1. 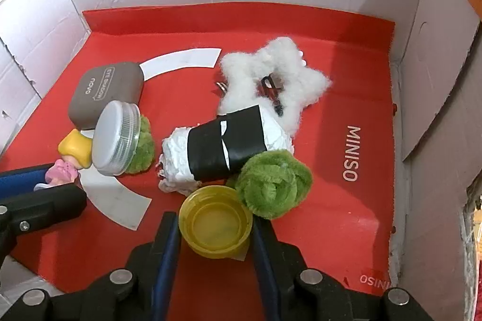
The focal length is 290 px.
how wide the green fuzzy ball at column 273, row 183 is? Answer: approx. 2.7 centimetres
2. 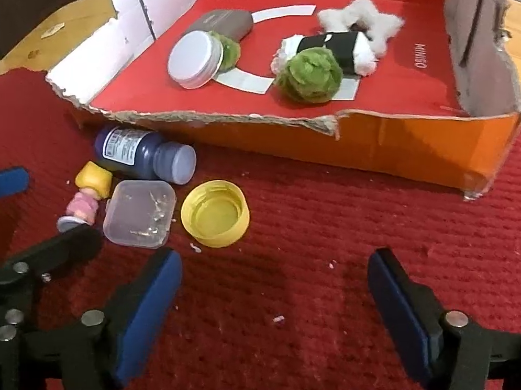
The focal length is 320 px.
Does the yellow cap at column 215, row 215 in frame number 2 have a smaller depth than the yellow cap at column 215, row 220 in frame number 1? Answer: no
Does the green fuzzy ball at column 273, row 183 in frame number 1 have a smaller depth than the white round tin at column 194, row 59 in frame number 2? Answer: yes
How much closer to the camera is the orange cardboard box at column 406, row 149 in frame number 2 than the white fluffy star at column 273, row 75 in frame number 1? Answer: 4.9 centimetres
